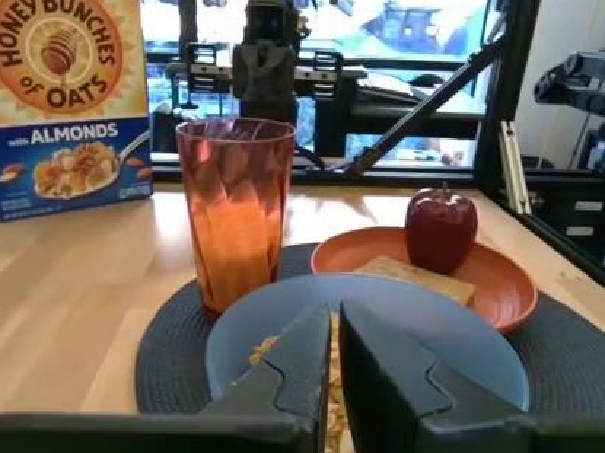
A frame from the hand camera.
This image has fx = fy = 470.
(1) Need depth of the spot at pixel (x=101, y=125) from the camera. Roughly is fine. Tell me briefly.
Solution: Approximately 0.59 meters.
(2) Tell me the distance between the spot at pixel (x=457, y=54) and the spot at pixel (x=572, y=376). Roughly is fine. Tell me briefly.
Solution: approx 3.34 meters
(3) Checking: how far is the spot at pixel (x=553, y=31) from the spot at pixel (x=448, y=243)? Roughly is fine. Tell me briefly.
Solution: Approximately 3.56 meters.
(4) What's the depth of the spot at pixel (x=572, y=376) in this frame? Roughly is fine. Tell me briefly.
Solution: Somewhere near 0.35 meters.
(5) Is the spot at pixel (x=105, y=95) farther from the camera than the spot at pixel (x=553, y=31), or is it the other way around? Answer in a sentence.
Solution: The spot at pixel (x=553, y=31) is farther.
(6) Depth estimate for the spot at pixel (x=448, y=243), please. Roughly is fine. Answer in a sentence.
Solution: The depth is 0.44 meters.
